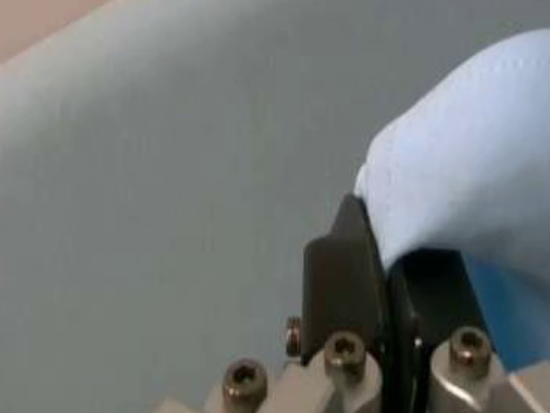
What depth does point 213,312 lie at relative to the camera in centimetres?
50.3

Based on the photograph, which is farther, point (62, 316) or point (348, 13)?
point (62, 316)

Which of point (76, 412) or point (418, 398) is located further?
point (76, 412)

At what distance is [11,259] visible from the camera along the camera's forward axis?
1.571ft

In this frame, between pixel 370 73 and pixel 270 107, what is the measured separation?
0.09m

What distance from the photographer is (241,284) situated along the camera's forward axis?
493 millimetres

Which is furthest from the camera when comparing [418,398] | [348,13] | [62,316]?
[62,316]

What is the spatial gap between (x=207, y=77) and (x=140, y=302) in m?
0.18

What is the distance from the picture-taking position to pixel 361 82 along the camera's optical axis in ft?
1.42

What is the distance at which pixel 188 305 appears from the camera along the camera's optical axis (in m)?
0.50

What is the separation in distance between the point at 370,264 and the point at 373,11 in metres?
0.33

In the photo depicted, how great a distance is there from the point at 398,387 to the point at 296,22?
346mm

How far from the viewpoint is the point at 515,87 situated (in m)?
0.11

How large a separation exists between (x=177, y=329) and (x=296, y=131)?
19.4cm

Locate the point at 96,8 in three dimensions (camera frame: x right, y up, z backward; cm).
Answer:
(-17.6, 14.7, -51.8)

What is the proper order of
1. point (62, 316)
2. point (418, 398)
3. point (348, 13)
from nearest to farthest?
point (418, 398) → point (348, 13) → point (62, 316)

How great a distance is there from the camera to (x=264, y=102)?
0.44 metres

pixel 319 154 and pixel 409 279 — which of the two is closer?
pixel 409 279

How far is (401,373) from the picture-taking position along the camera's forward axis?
0.329 ft

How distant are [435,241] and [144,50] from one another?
370 mm

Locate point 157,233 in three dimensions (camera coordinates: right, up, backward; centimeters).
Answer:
(-10.8, -2.0, -47.4)

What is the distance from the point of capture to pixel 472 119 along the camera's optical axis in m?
0.11

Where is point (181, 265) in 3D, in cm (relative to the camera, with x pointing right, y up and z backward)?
(-8.9, -4.3, -48.5)
